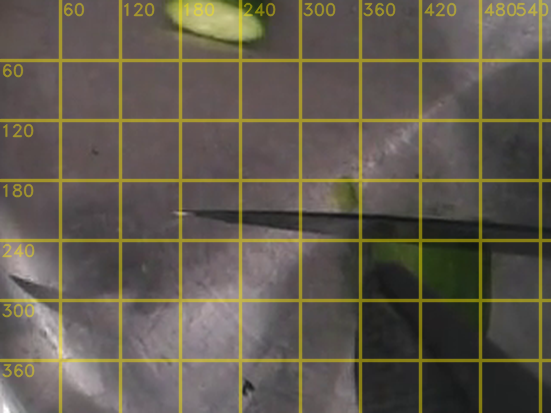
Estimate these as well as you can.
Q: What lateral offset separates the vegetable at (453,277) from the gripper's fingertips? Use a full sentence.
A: For the fingers to line up with the vegetable at (453,277), the hand should shift 5.6cm to the right.
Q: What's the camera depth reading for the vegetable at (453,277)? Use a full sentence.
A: In camera coordinates, the vegetable at (453,277) has a depth of 17.0cm.
